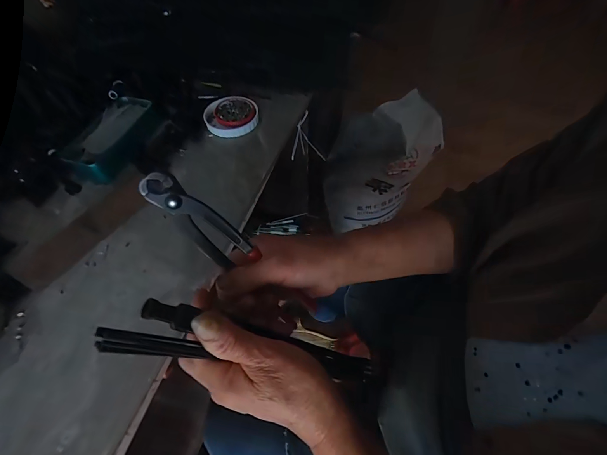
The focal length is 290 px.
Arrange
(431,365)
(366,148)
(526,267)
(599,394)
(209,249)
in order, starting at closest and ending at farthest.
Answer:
(599,394) → (526,267) → (209,249) → (431,365) → (366,148)

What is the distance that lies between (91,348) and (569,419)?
0.39 m

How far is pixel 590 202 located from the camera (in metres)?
0.16

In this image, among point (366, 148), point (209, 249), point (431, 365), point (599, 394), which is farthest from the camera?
point (366, 148)

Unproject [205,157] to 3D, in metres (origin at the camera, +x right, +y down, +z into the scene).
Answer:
(-0.155, -0.111, 0.460)

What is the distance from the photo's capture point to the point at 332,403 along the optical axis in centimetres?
20.4

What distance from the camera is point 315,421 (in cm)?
19.8

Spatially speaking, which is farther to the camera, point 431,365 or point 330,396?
point 431,365

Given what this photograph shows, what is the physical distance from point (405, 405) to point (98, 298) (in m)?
0.38

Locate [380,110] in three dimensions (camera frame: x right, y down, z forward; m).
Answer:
(0.208, -0.316, 0.793)

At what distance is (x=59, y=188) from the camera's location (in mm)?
427

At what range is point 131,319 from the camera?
1.057 ft

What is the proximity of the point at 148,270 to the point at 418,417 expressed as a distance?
1.164ft

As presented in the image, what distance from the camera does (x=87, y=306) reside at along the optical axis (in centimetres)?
32.8

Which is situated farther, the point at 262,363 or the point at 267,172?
the point at 267,172

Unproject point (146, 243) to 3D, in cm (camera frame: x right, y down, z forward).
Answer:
(-19.7, 2.0, 36.6)

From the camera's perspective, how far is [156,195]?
0.22 m

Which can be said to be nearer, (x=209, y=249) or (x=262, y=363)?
(x=262, y=363)

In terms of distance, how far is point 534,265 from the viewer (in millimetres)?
196

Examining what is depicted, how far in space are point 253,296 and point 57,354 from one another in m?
0.22

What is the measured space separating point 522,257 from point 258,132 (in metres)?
0.40

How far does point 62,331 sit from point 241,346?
0.24 metres

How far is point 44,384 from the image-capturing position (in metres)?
0.28
